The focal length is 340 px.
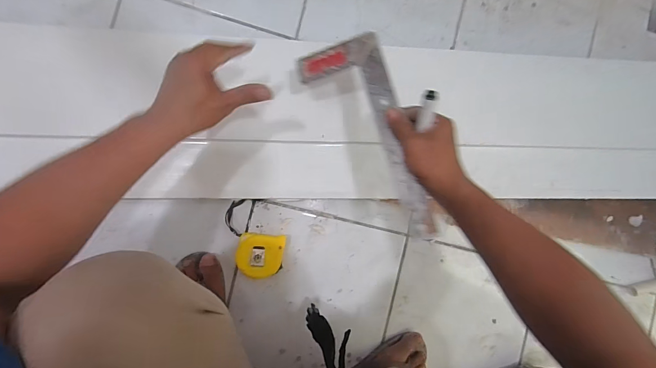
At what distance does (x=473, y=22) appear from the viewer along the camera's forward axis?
2.176ft

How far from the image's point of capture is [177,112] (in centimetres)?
37.5

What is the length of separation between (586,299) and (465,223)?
0.428 ft

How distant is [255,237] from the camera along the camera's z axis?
1.888 ft

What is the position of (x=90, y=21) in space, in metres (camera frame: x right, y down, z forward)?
(-0.388, -0.266, 0.560)

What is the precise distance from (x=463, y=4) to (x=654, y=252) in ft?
2.124

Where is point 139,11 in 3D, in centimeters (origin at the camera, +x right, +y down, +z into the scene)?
(-31.5, -28.9, 57.3)

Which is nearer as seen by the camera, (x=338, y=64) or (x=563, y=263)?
(x=563, y=263)

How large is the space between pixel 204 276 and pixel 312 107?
0.336 meters

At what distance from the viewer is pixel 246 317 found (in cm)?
60.9

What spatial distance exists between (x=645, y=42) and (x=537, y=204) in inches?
17.68

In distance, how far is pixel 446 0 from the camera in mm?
659

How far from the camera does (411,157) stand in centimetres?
42.3

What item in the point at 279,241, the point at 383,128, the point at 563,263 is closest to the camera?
the point at 563,263

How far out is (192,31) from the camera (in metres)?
0.587

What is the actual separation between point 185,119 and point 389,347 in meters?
0.517

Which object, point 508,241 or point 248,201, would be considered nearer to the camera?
point 508,241

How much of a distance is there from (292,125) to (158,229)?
0.953ft

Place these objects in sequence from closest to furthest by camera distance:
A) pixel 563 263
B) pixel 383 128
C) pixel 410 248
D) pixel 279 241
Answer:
pixel 563 263, pixel 383 128, pixel 279 241, pixel 410 248

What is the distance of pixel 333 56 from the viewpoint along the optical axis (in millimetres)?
495

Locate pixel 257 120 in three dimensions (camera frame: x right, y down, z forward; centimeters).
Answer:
(-11.7, -10.6, 56.6)

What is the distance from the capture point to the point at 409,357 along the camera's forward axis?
63.2cm

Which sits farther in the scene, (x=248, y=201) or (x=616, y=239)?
(x=616, y=239)
